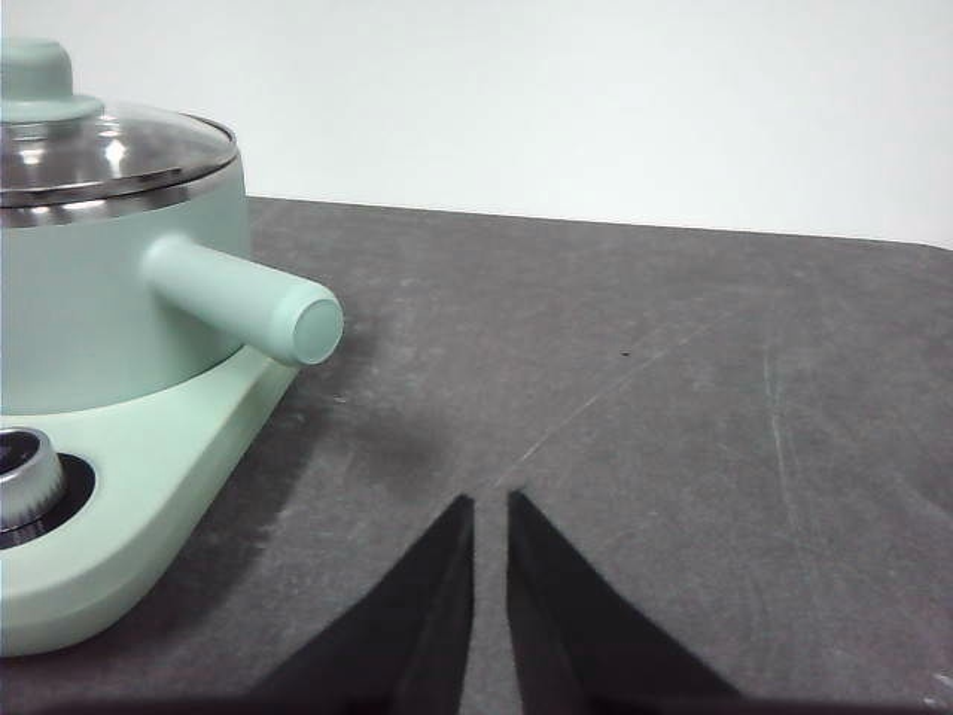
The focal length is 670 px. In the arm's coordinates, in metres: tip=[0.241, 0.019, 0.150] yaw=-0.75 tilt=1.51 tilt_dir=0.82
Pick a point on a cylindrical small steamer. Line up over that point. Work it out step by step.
Cylindrical small steamer: pixel (121, 313)
Spot straight below the gripper: below the image
Error right in the image ≈ -0.147 m
Error up in the image ≈ 0.152 m
Image right, in the arm's axes = (cos(yaw), sin(yaw)) = (cos(-0.75), sin(-0.75)) = (0.732, -0.682)
Image up, in the arm's axes = (-sin(yaw), cos(yaw)) = (0.682, 0.732)
Move = error right × image right + error up × image up = -0.147 × (0.732, -0.682) + 0.152 × (0.682, 0.732) = (-0.004, 0.212) m
Target = tip + move = (0.241, 0.019) + (-0.004, 0.212) = (0.237, 0.231) m
Length of the move = √((-0.004)² + 0.212²) = 0.212 m
Lined up to begin with (within 0.02 m)? 0.212 ≥ 0.02, so no
